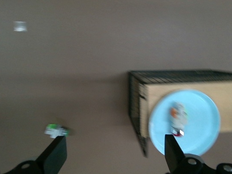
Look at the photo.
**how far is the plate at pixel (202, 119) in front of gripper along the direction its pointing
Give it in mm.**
~265 millimeters

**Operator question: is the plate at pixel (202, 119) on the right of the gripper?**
yes

